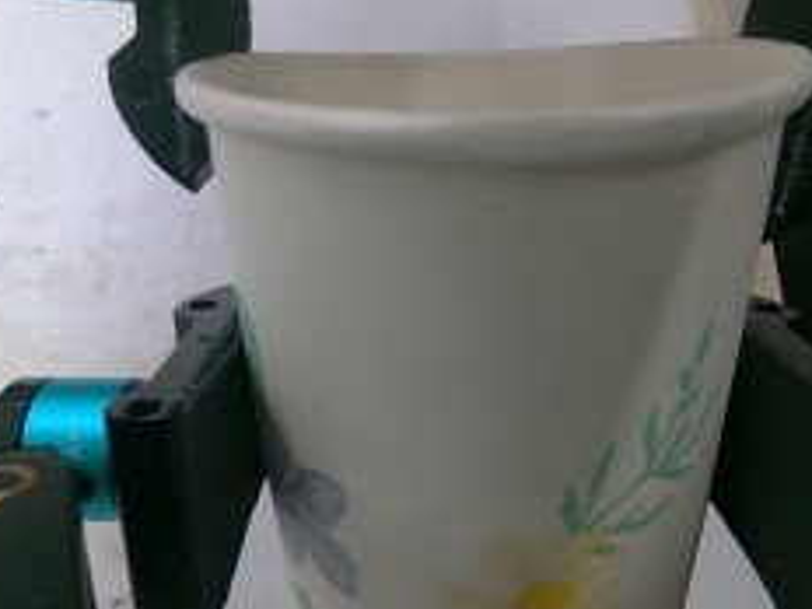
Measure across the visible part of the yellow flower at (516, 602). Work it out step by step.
Real size ≈ 1.7 cm
Opposite edges: (442, 602), (607, 602)
Size in the image = 607 − 442 = 165 px
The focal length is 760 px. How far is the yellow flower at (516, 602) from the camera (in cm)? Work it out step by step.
Depth = focal length × real size ÷ size in the image = 760 × 1.7 ÷ 165 = 7.8 cm
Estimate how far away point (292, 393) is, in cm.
7.2
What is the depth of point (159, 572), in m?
0.07
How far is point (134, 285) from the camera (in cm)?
19.4
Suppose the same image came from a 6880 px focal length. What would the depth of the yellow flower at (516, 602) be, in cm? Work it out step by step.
Depth = focal length × real size ÷ size in the image = 6880 × 1.7 ÷ 165 = 70.9 cm
